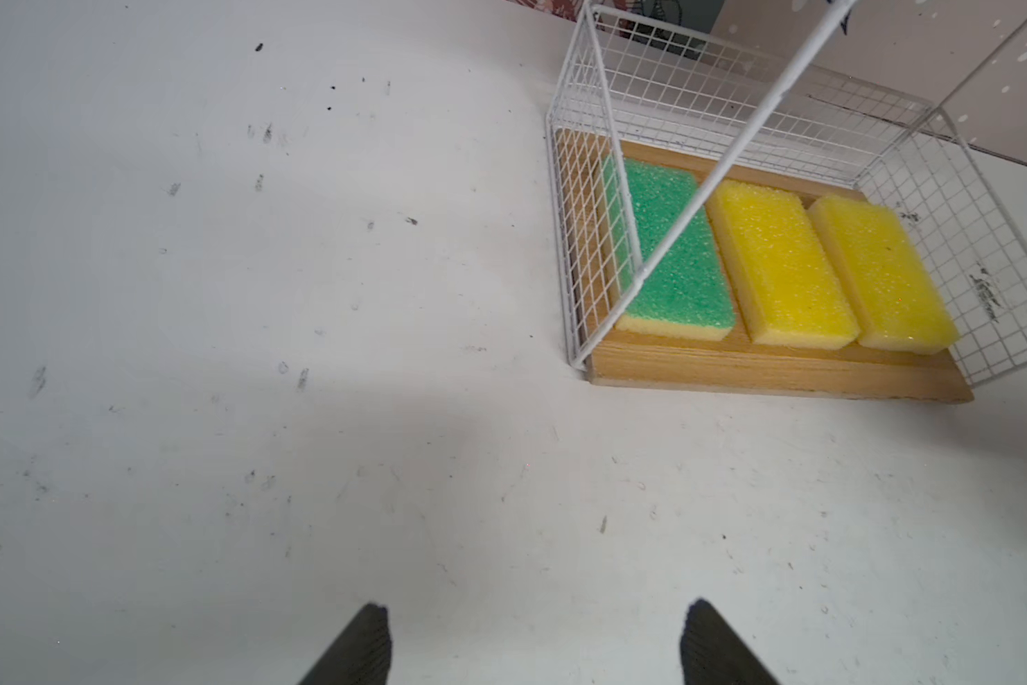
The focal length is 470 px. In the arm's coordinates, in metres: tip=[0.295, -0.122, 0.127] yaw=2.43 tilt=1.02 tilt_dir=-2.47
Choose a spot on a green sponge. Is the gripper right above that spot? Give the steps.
Green sponge: pixel (681, 305)
Where the gripper would land: (445, 635)
Offset right in the image ≈ 0.113 m
Offset up in the image ≈ 0.149 m
Image right, in the arm's axes = (cos(yaw), sin(yaw)) = (cos(2.43), sin(2.43)) = (-0.757, 0.653)
Image up, in the arm's axes = (-sin(yaw), cos(yaw)) = (-0.653, -0.757)
Move = offset right × image right + offset up × image up = 0.113 × (-0.757, 0.653) + 0.149 × (-0.653, -0.757) = (-0.183, -0.039) m
Goal = tip + move = (0.295, -0.122) + (-0.183, -0.039) = (0.112, -0.161) m
Length of the move = √((-0.183)² + (-0.039)²) = 0.187 m
Lined up (within 0.02 m)? 0.187 ≥ 0.02, so no
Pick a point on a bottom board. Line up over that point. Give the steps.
Bottom board: pixel (635, 360)
Where the gripper would land: (445, 635)
Offset right in the image ≈ 0.091 m
Offset up in the image ≈ 0.124 m
Image right, in the arm's axes = (cos(yaw), sin(yaw)) = (cos(2.43), sin(2.43)) = (-0.757, 0.653)
Image up, in the arm's axes = (-sin(yaw), cos(yaw)) = (-0.653, -0.757)
Move = offset right × image right + offset up × image up = 0.091 × (-0.757, 0.653) + 0.124 × (-0.653, -0.757) = (-0.150, -0.034) m
Goal = tip + move = (0.295, -0.122) + (-0.150, -0.034) = (0.145, -0.156) m
Length of the move = √((-0.150)² + (-0.034)²) = 0.154 m
Lined up before the move (within 0.02 m)? 0.154 ≥ 0.02, so no
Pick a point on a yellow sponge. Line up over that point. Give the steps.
Yellow sponge: pixel (884, 276)
Where the gripper would land: (445, 635)
Offset right in the image ≈ 0.288 m
Offset up in the image ≈ 0.206 m
Image right, in the arm's axes = (cos(yaw), sin(yaw)) = (cos(2.43), sin(2.43)) = (-0.757, 0.653)
Image up, in the arm's axes = (-sin(yaw), cos(yaw)) = (-0.653, -0.757)
Move = offset right × image right + offset up × image up = 0.288 × (-0.757, 0.653) + 0.206 × (-0.653, -0.757) = (-0.353, 0.032) m
Goal = tip + move = (0.295, -0.122) + (-0.353, 0.032) = (-0.058, -0.090) m
Length of the move = √((-0.353)² + 0.032²) = 0.354 m
Lined up before the move (within 0.02 m)? 0.354 ≥ 0.02, so no
